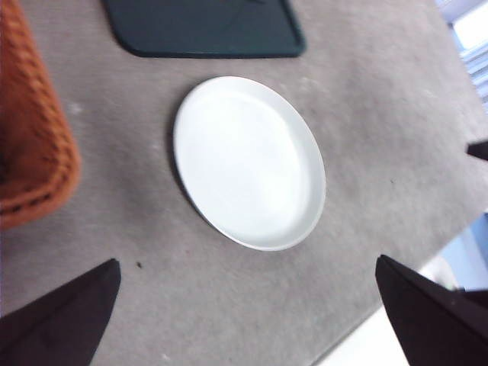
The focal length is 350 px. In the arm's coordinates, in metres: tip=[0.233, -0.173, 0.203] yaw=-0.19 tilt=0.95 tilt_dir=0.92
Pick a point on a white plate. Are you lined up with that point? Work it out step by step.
White plate: pixel (247, 160)
Spot straight below the gripper: (122, 314)
Gap right in the picture ≈ 0.102 m
Gap up in the picture ≈ 0.158 m
Picture right, in the arm's axes = (cos(yaw), sin(yaw)) = (cos(-0.19), sin(-0.19)) = (0.982, -0.189)
Picture up, in the arm's axes = (-sin(yaw), cos(yaw)) = (0.189, 0.982)
Move = gap right × picture right + gap up × picture up = 0.102 × (0.982, -0.189) + 0.158 × (0.189, 0.982) = (0.130, 0.136) m
Goal = tip + move = (0.233, -0.173) + (0.130, 0.136) = (0.363, -0.037) m
Length of the move = √(0.130² + 0.136²) = 0.188 m
Lined up (within 0.02 m)? 0.188 ≥ 0.02, so no
